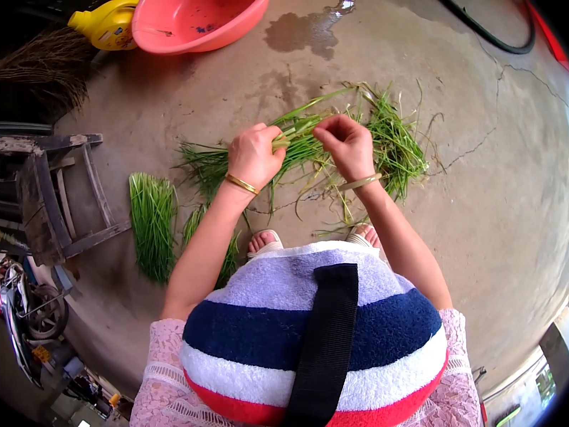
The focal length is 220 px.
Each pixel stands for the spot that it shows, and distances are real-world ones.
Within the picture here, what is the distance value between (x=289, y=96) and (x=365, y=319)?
1.439 ft

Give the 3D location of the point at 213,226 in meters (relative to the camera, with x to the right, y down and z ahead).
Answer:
(-0.095, 0.018, 0.285)

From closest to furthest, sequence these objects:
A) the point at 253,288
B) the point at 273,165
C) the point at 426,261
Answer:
1. the point at 253,288
2. the point at 426,261
3. the point at 273,165

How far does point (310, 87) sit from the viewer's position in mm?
411

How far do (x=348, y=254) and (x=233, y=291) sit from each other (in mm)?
93

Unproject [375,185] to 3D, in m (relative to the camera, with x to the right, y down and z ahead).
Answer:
(0.123, -0.038, 0.275)

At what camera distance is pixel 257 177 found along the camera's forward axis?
11.41 inches

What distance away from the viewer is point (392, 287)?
14.2 cm

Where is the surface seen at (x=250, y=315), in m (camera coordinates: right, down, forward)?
(-0.024, 0.075, 0.147)

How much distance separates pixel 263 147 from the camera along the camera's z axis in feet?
0.923

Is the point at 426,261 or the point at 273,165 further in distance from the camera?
the point at 273,165

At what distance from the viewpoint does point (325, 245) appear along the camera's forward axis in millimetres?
150

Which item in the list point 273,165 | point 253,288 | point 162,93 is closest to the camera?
point 253,288

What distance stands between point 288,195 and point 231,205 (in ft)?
0.734

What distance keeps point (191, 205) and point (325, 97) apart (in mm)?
414

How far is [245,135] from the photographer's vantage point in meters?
0.280

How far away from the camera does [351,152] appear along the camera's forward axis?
27.1 cm

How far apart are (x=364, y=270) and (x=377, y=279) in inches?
0.51

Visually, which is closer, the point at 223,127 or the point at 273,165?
the point at 273,165

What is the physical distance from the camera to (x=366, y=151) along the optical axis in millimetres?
273

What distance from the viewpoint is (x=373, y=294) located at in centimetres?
13.5

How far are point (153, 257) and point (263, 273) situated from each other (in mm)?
564

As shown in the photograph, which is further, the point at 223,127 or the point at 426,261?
the point at 223,127
